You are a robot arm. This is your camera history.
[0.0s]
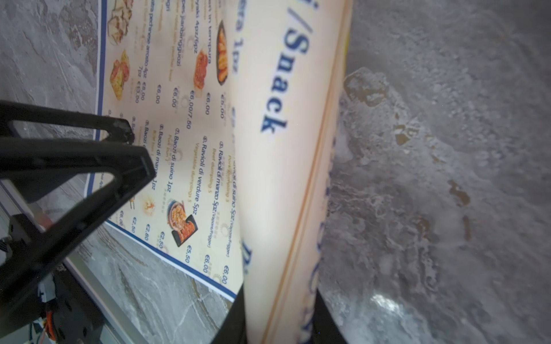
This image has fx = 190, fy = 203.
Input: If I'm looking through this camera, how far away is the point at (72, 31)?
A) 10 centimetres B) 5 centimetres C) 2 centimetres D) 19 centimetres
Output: D
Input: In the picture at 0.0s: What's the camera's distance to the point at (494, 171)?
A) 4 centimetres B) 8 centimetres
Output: B
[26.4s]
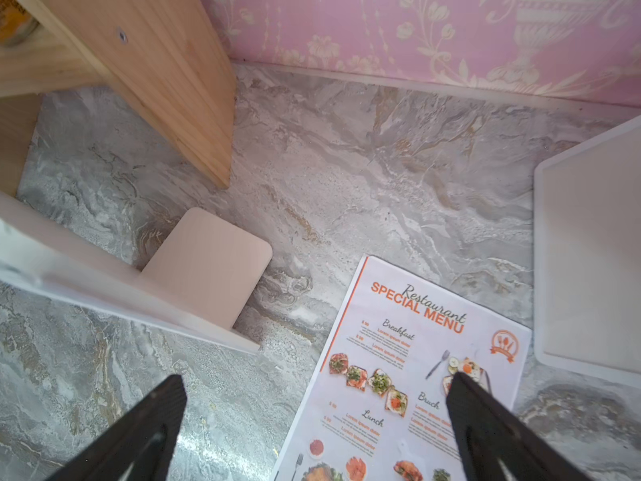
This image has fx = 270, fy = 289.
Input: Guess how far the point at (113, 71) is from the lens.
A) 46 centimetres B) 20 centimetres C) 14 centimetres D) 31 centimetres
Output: B
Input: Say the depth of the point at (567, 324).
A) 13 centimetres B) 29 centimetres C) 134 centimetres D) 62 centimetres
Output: B
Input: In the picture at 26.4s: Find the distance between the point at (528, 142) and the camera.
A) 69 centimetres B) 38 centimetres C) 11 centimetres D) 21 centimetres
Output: B
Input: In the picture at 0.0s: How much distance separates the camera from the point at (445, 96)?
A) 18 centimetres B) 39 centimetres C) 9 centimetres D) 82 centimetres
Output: C
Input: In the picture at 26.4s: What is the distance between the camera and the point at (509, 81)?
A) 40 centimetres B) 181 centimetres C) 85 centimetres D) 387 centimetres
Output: A
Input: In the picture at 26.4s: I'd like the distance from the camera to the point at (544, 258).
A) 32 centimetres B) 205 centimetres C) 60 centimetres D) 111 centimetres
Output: A
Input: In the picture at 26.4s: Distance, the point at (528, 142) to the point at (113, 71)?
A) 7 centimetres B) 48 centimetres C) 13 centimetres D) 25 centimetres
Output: B
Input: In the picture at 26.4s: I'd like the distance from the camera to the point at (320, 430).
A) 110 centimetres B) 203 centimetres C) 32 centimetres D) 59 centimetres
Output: C
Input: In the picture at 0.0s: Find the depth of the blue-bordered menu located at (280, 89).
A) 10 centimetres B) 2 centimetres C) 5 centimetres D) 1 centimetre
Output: C
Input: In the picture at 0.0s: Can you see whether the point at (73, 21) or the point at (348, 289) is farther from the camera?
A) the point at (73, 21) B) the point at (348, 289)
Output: A
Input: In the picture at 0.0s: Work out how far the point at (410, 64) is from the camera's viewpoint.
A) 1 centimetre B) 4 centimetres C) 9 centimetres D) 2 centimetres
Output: C
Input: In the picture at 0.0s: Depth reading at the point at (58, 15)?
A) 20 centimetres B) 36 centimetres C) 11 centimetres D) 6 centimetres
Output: A
